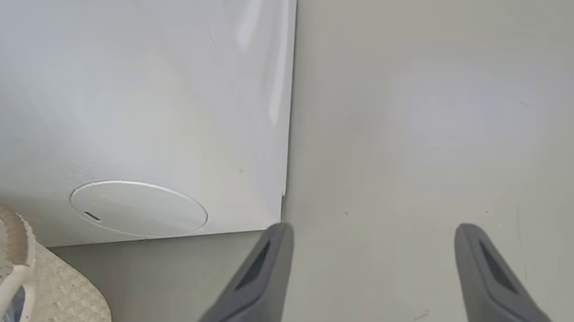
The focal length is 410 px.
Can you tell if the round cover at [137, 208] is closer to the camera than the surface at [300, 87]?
yes

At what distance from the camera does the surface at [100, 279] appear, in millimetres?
approximately 425 millimetres

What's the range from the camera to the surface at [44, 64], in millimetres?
approximately 232 millimetres

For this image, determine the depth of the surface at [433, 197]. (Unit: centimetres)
approximately 37.7 centimetres

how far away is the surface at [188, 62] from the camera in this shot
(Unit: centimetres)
approximately 23.1 centimetres

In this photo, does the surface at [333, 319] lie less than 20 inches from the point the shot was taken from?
yes

